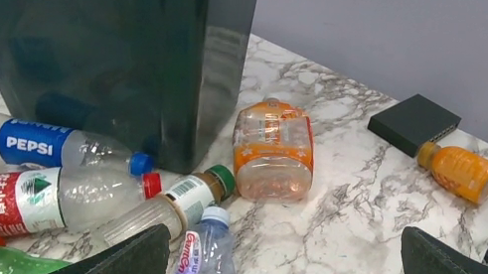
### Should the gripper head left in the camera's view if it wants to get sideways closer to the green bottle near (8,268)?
yes

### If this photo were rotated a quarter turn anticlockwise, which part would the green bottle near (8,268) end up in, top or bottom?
bottom

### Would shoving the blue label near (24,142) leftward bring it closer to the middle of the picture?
no

